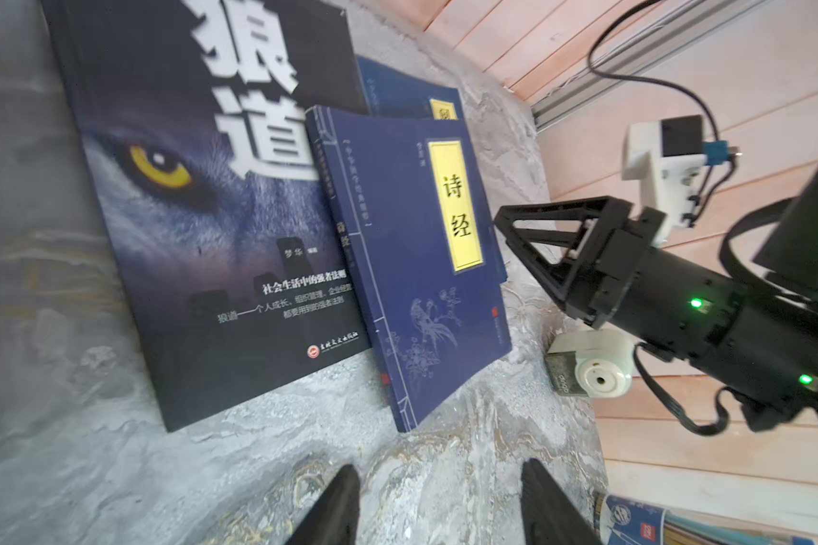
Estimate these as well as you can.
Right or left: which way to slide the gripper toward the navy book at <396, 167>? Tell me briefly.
Left, I think.
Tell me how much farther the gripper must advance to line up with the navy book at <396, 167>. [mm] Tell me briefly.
About 158 mm.
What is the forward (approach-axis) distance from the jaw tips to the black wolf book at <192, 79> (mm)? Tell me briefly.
Approximately 111 mm.
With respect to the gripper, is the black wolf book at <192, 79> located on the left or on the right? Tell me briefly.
Confirmed: left.
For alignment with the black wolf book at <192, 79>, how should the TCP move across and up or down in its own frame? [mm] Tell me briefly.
The gripper should go 114 mm left and 103 mm up.
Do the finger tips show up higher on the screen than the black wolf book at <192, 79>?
No.
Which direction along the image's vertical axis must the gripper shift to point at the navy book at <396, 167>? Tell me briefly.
The answer is up.
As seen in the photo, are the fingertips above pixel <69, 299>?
No.
